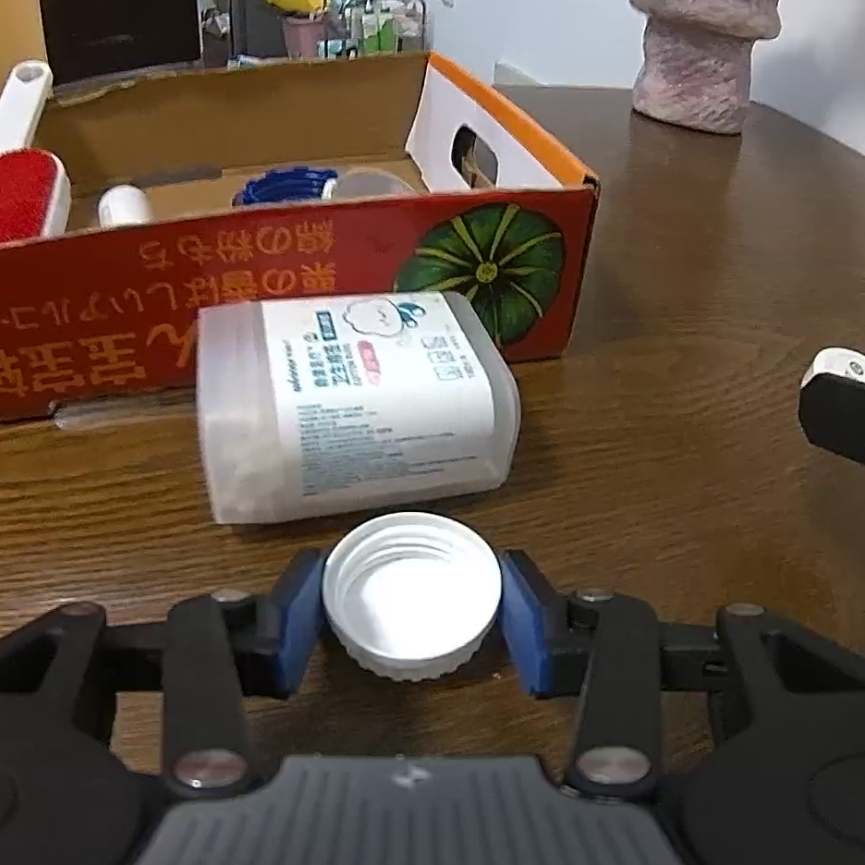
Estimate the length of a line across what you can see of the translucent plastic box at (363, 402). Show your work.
Real size ≈ 8.2 cm
Endpoints: (198, 419), (517, 387)
Apparent size = √((517 − 198)² + (419 − 387)²) = 321 px
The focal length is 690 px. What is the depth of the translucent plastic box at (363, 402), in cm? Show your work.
Depth = focal length × real size ÷ apparent size = 690 × 8.2 ÷ 321 = 17.6 cm
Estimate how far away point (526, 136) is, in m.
0.263
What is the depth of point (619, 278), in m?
0.313
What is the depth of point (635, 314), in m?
0.287
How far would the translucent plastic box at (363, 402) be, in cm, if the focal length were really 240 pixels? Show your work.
Depth = focal length × real size ÷ apparent size = 240 × 8.2 ÷ 321 = 6.1 cm
